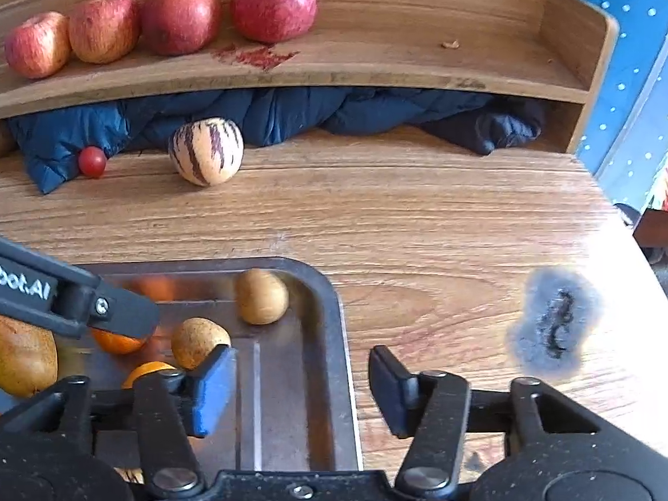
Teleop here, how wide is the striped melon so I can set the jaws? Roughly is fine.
50 millimetres

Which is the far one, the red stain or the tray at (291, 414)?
The red stain

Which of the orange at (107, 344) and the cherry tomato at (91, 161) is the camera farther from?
The cherry tomato

